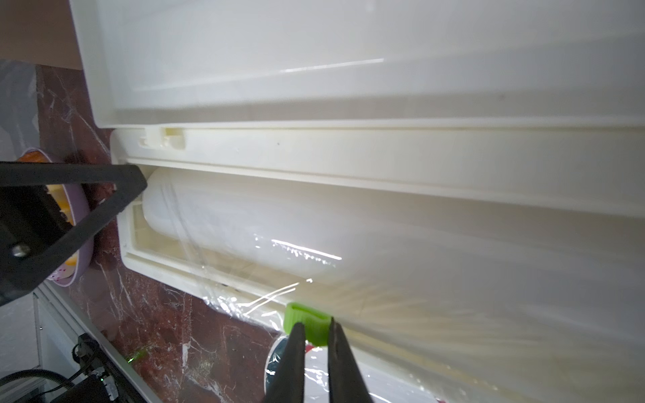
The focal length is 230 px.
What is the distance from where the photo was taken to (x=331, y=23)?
69 mm

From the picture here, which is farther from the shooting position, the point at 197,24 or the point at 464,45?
the point at 197,24

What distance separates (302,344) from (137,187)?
13.3cm

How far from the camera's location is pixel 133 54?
0.11 m

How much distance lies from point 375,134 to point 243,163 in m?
0.05

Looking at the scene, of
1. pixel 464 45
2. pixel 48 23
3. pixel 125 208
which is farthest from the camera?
pixel 48 23

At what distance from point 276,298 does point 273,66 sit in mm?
92

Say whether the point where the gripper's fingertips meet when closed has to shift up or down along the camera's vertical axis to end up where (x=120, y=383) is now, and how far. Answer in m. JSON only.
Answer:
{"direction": "down", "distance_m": 0.218}

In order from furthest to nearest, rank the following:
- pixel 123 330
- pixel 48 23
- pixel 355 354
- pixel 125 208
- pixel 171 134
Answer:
pixel 123 330, pixel 48 23, pixel 125 208, pixel 171 134, pixel 355 354

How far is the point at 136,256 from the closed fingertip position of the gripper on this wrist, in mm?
131

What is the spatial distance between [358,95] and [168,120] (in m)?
0.09

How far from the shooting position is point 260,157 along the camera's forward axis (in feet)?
0.29

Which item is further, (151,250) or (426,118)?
(151,250)

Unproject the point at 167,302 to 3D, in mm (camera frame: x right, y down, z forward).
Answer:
(-187, 118, 288)

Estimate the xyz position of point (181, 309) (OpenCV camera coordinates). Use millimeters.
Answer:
(-162, 121, 277)

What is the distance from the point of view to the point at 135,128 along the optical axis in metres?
0.12

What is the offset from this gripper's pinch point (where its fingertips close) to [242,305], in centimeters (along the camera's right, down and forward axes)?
(-3.7, -0.3, 1.7)

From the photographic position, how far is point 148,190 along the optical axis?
14.2cm

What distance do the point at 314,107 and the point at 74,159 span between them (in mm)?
443

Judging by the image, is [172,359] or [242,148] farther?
[172,359]

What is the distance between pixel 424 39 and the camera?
6.2cm

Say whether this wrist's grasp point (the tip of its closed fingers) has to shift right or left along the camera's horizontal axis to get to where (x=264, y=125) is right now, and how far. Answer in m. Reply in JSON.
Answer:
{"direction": "left", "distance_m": 0.019}

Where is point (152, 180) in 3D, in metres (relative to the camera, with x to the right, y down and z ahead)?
(-0.101, -0.013, 0.140)

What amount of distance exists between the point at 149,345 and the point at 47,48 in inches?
13.69

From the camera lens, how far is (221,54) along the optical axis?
87mm

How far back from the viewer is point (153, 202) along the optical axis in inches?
5.59

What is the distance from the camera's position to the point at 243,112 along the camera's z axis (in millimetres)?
88
